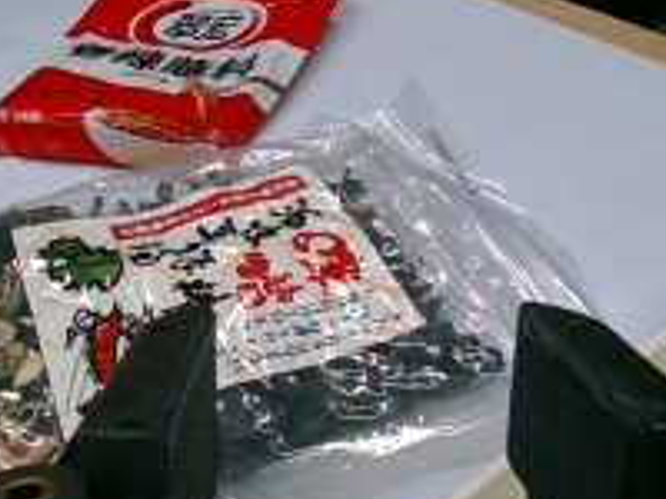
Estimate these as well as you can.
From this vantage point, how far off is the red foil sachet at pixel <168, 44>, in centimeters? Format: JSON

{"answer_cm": 42.6}

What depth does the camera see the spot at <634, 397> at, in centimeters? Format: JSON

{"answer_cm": 7.5}

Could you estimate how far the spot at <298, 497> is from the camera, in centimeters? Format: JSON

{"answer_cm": 20.6}

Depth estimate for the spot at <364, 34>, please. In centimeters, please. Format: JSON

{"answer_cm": 44.6}

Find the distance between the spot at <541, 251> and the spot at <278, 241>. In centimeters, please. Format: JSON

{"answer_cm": 10.4}

